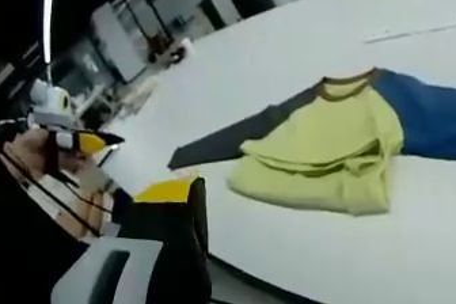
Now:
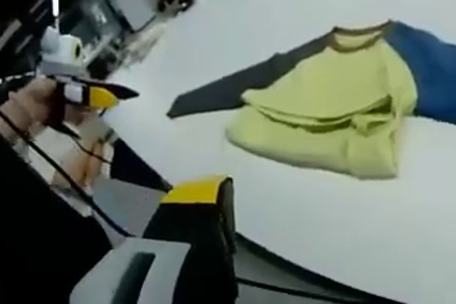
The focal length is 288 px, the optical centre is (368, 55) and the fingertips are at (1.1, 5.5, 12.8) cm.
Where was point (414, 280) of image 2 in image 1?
[412, 303]
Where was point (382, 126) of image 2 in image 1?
[372, 167]
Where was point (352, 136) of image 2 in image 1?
[345, 178]
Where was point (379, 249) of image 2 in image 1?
[377, 276]
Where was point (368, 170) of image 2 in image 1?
[363, 207]
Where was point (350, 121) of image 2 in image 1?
[343, 164]
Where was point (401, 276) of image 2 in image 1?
[398, 299]
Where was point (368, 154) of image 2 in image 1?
[361, 193]
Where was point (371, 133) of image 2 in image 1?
[363, 173]
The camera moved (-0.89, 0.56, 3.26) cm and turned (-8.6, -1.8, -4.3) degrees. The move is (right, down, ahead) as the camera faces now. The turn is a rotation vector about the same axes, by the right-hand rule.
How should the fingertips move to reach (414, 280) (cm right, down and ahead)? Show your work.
In image 1: (412, 303)
Lens distortion: too large to triangulate
Estimated depth ≈ 20.1 cm
Right of the camera ≈ 4.2 cm
Down from the camera ≈ 20.5 cm
From the fingertips = (right, down, depth) - fingertips = (4.2, 20.5, 20.1) - (1.1, 5.5, 12.8) = (3.1, 15.0, 7.3) cm
Between the fingers? no
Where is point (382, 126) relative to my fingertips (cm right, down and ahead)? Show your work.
In image 1: (372, 167)
Lens distortion: small
Corrected for the turn = (372, 167) rotated by (8.6, 1.8, 4.3) degrees = (374, 120)
Disparity in x = 374 - 382 = -8 px, too small to triangulate
Estimated depth ≈ 33.7 cm
Right of the camera ≈ 1.6 cm
Down from the camera ≈ 8.6 cm
From the fingertips = (right, down, depth) - fingertips = (1.6, 8.6, 33.7) - (1.1, 5.5, 12.8) = (0.5, 3.1, 20.9) cm
Between the fingers? no
